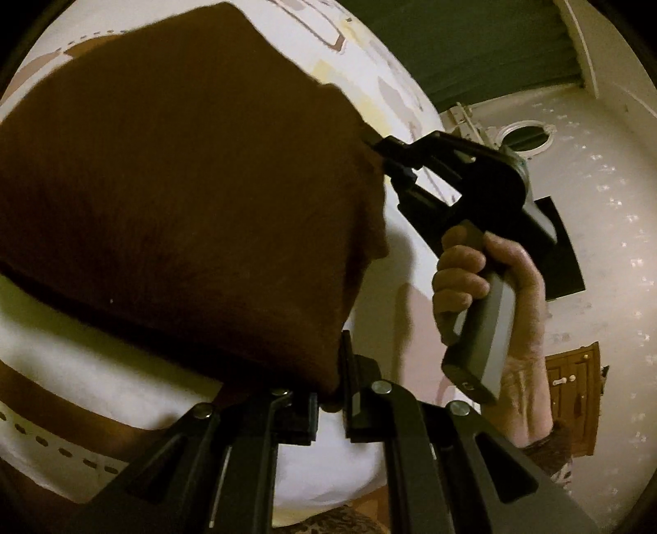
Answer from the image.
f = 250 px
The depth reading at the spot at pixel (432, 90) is 2.013 metres.
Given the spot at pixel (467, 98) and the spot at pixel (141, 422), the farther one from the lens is the spot at pixel (467, 98).
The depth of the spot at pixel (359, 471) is 0.147 metres.
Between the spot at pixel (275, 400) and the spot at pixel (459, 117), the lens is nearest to the spot at pixel (275, 400).
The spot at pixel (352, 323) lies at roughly 0.179 metres from the camera.
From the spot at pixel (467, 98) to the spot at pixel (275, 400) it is 3.221 metres.
